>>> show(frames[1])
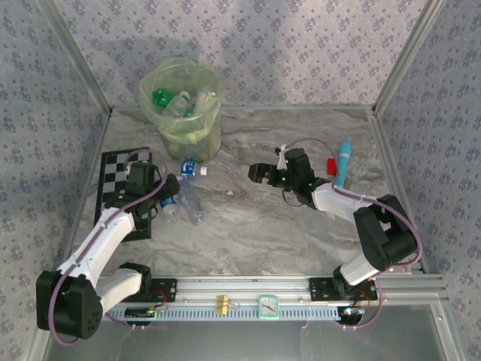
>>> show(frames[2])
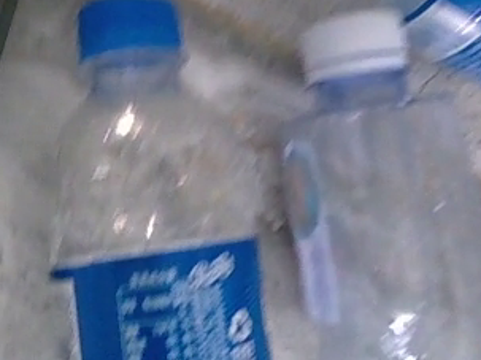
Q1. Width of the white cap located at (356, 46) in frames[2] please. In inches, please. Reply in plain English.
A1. To fit around the white cap located at (356, 46) in frames[2], the fingers should spread 0.7 inches.

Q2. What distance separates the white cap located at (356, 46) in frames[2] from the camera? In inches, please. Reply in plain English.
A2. The depth of the white cap located at (356, 46) in frames[2] is 7.2 inches.

